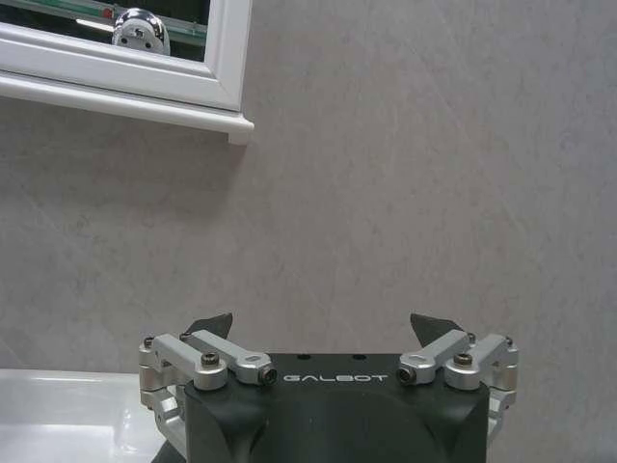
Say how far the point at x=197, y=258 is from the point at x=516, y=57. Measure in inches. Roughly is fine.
about 24 in
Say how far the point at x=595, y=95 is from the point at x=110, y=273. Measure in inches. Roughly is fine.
about 34 in
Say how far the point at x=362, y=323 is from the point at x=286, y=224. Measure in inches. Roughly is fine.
about 8 in
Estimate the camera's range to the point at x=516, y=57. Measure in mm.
about 620 mm
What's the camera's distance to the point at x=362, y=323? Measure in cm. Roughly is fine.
about 61 cm
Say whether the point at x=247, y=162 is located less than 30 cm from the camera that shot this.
no
